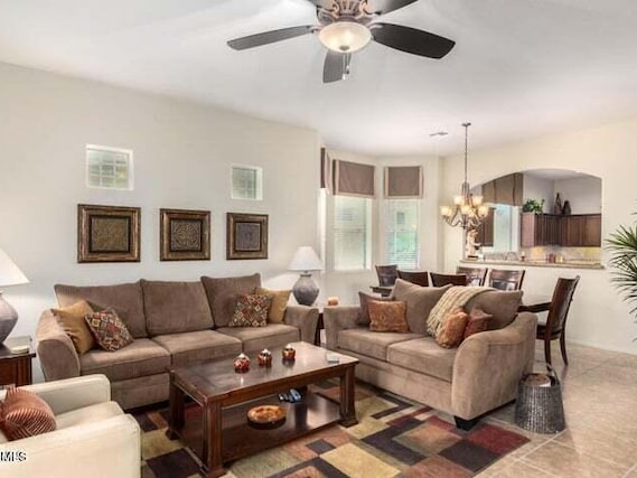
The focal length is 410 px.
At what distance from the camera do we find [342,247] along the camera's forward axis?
6.73m

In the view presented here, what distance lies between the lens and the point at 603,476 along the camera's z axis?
241 cm

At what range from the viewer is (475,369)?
9.47ft

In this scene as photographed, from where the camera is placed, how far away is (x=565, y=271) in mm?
5669

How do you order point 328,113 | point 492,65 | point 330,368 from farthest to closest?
point 328,113 → point 492,65 → point 330,368

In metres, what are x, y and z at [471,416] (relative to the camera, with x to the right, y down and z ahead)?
(1.08, 1.25, 2.92)

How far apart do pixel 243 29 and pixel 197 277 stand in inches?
104

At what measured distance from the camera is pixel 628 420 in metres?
3.17

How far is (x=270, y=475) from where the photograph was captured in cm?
235

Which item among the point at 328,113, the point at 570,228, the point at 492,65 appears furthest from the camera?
the point at 570,228

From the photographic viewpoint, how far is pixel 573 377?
4143 millimetres

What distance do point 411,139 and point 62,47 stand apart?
4416 millimetres

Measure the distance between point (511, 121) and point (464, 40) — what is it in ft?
7.91

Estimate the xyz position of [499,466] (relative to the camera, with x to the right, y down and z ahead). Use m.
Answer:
(1.08, 1.36, 2.48)

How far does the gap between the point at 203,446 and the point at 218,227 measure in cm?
265

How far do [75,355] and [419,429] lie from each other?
251cm

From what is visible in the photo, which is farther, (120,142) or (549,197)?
(549,197)

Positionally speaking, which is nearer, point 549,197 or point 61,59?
point 61,59

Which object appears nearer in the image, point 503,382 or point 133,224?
point 503,382

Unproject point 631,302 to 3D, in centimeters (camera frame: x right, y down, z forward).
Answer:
(373, 76, 500)

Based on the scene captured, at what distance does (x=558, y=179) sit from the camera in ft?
30.1

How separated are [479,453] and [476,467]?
6.9 inches

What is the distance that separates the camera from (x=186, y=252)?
4401 mm
